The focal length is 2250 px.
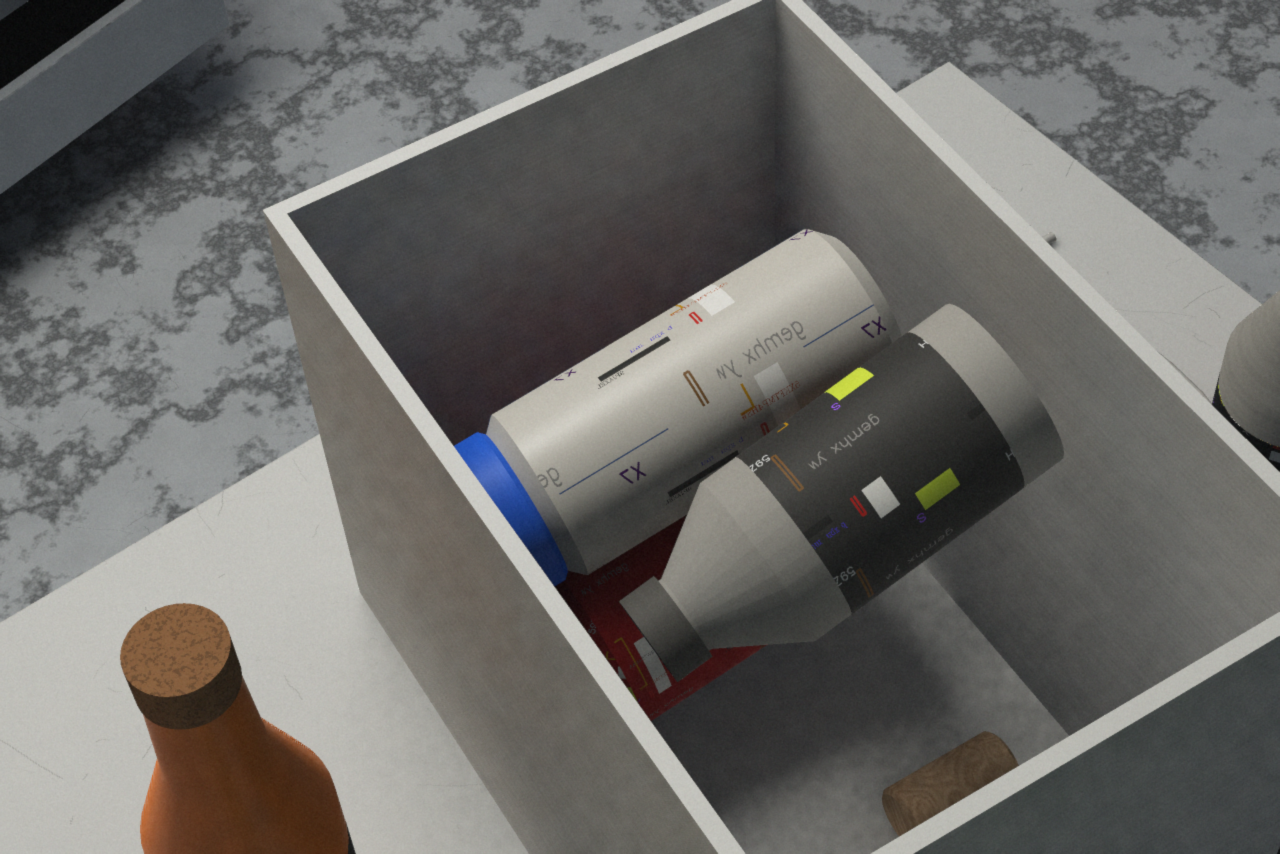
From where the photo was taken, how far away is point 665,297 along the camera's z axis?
863mm

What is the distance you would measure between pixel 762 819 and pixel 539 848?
85 millimetres

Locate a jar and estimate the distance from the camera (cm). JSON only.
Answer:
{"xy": [676, 402], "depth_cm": 72.0}

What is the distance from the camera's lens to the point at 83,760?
2.804ft

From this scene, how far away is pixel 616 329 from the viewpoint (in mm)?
860

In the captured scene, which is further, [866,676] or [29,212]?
[29,212]

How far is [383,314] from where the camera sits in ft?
2.56

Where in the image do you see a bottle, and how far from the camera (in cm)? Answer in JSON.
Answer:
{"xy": [848, 495], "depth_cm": 65.3}

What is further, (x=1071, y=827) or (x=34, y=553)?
(x=34, y=553)

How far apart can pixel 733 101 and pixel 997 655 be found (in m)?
0.24

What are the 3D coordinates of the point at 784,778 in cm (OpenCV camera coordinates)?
(5.4, 13.0, 83.3)

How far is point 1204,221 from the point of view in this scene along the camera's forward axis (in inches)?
75.60

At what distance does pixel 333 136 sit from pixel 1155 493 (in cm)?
143.2

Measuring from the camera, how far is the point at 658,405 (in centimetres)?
72.0

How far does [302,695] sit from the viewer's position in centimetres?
86.8

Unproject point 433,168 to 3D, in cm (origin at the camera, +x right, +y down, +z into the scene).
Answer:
(-6.9, -8.6, 74.5)

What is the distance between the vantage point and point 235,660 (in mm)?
614

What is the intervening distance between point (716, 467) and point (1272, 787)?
200 mm

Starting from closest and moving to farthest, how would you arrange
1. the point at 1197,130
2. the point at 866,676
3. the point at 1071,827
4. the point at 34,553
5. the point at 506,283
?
the point at 1071,827 → the point at 506,283 → the point at 866,676 → the point at 34,553 → the point at 1197,130
